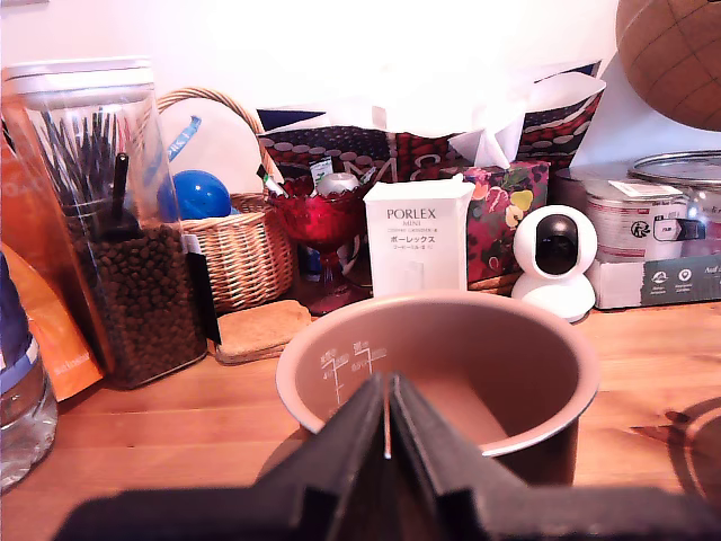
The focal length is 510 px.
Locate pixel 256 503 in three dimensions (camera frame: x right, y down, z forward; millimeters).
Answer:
(-12, 26, 57)

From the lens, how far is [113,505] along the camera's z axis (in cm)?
5.7

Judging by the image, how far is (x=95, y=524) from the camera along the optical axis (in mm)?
55

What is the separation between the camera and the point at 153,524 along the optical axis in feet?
0.177

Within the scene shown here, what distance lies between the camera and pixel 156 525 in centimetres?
5.4

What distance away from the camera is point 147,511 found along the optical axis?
56 millimetres

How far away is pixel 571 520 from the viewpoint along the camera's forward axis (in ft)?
0.172

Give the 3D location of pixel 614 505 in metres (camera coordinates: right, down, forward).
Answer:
(0.026, 0.025, 0.054)

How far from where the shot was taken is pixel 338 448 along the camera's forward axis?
0.301ft

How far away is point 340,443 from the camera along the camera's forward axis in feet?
0.305

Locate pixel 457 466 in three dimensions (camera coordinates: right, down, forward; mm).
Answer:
(15, 33, 84)

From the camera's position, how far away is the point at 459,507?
6.1 centimetres
